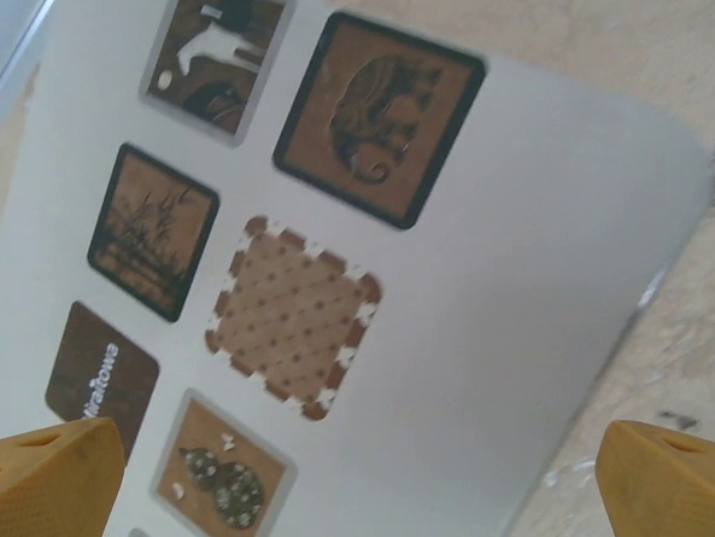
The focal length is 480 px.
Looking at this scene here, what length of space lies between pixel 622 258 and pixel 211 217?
94 millimetres

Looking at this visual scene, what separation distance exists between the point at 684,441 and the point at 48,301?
170 mm

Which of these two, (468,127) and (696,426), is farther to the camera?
(696,426)

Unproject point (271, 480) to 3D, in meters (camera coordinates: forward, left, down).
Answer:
(0.120, 0.022, 0.054)

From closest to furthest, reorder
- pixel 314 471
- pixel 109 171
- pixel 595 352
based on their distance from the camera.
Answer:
pixel 595 352
pixel 314 471
pixel 109 171

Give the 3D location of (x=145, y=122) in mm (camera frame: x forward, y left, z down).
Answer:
(130, 58, -40)

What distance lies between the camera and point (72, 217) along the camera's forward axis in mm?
143

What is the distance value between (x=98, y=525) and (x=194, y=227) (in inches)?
2.75

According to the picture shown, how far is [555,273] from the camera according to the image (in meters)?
0.092

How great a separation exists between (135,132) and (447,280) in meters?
0.095

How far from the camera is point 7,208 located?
0.155 m

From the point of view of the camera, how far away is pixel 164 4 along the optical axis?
0.412 ft

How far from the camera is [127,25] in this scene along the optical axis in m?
0.131

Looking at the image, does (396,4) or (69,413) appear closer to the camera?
(69,413)

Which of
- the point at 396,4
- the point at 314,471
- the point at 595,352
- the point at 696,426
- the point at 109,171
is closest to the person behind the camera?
the point at 595,352

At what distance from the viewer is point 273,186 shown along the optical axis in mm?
115

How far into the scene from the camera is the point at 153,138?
0.422 feet

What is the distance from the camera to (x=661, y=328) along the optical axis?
0.523 ft

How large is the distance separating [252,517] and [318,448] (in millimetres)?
30

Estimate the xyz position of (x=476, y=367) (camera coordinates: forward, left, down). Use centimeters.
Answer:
(9.9, -2.5, 2.1)

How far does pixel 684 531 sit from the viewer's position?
0.233 feet

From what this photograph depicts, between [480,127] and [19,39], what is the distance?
1.038ft

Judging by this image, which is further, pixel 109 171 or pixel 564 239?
pixel 109 171
